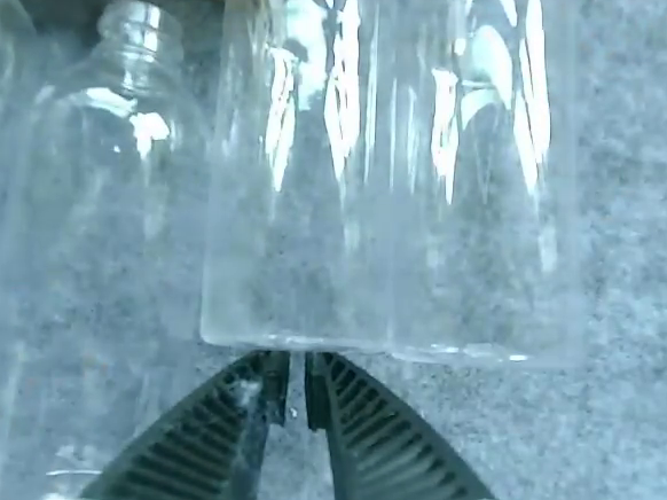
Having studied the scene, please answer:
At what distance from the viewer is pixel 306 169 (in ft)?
0.461

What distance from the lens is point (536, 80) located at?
148 millimetres

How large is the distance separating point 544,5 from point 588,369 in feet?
0.342

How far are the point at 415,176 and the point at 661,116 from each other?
0.243 ft

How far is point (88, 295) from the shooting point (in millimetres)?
132

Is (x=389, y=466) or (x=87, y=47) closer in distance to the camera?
(x=389, y=466)

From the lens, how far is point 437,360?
135 millimetres

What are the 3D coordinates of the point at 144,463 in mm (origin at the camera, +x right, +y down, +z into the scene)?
(-31, 35, 85)

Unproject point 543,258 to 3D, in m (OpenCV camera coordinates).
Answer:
(0.057, 0.002, 0.141)

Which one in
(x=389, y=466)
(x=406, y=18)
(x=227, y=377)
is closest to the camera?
(x=389, y=466)

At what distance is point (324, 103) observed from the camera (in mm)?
144

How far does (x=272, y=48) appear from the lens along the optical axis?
0.476ft

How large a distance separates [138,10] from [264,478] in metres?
0.126

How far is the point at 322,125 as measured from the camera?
5.62 inches

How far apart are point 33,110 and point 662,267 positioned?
0.175m

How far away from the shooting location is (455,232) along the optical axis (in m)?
0.141

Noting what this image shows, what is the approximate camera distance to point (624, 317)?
0.140m

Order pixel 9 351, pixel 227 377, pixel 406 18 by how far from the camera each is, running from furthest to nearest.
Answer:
pixel 406 18 → pixel 9 351 → pixel 227 377

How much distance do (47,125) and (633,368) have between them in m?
0.169

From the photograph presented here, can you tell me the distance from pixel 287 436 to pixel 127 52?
11.0cm

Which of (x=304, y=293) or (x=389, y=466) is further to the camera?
(x=304, y=293)

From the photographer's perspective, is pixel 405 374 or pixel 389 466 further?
pixel 405 374

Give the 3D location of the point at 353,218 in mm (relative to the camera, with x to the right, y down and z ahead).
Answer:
(5, -9, 139)
